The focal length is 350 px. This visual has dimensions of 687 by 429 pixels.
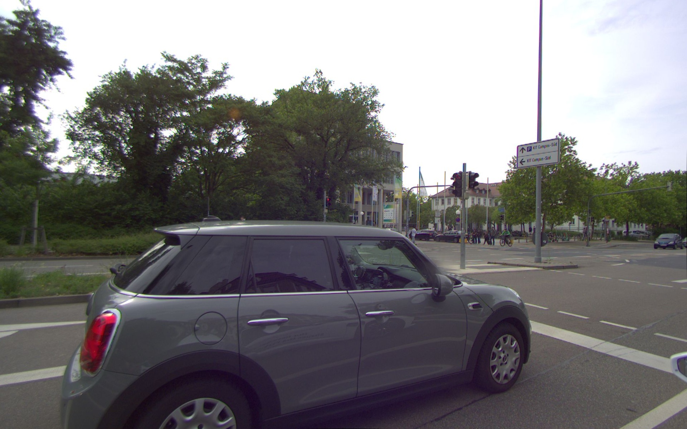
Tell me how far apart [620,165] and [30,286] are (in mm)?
77480

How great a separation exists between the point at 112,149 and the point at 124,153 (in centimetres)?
119

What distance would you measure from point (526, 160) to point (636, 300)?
858cm

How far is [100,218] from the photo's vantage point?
72.4 feet

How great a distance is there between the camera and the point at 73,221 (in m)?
19.9

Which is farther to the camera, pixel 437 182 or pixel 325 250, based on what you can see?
pixel 437 182

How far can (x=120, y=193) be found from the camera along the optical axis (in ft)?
77.0

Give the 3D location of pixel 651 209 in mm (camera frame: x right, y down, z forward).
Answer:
(47607, -1175, 54947)

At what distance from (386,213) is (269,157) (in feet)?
117

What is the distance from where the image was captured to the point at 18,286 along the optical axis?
5820mm

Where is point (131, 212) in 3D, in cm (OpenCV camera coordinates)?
(-1305, -28, 2146)

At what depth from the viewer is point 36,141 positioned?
13611mm

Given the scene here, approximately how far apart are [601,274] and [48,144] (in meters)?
20.3

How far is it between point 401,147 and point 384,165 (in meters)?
43.5

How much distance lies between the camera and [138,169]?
23.6 m

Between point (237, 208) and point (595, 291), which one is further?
point (237, 208)

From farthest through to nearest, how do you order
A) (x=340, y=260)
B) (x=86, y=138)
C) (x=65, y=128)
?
(x=86, y=138) > (x=65, y=128) > (x=340, y=260)

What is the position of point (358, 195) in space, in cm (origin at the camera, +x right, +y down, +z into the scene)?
(249, -424, 7123)

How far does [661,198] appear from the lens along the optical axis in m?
56.5

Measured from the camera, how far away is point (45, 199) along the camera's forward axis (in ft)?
64.1

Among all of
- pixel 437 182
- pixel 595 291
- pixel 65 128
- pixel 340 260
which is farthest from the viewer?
pixel 437 182

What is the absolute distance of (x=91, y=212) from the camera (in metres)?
20.5
